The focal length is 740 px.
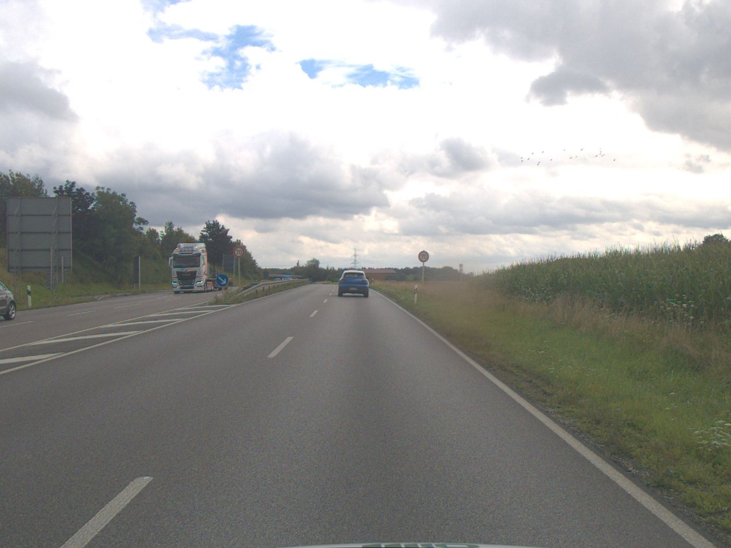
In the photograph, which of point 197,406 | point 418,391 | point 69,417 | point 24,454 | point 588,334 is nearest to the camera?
point 24,454

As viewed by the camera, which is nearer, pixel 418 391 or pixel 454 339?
pixel 418 391

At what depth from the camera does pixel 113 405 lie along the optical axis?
849 centimetres

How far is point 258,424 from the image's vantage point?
7482mm

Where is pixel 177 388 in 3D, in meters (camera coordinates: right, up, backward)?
(-2.44, -1.43, -9.66)

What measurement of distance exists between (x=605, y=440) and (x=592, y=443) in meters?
0.24

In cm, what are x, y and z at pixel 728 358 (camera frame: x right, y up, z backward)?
(564, -125, -1135)

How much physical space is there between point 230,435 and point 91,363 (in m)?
6.24

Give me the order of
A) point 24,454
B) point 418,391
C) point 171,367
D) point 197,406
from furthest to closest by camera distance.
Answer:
1. point 171,367
2. point 418,391
3. point 197,406
4. point 24,454

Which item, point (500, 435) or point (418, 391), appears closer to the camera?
point (500, 435)

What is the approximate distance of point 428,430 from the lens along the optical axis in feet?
23.8

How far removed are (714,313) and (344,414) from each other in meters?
9.86

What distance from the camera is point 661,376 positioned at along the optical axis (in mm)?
11859

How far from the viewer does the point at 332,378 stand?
1064 cm

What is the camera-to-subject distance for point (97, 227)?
240 ft

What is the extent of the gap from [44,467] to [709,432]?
229 inches

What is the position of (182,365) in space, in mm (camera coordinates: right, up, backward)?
(-3022, -1428, -12237)

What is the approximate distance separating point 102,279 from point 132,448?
228 feet

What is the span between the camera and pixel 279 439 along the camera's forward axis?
6832 millimetres

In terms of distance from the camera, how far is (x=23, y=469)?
19.1 feet

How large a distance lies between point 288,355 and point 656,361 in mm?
6515

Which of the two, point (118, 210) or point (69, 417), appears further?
point (118, 210)

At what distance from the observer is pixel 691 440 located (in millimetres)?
6802
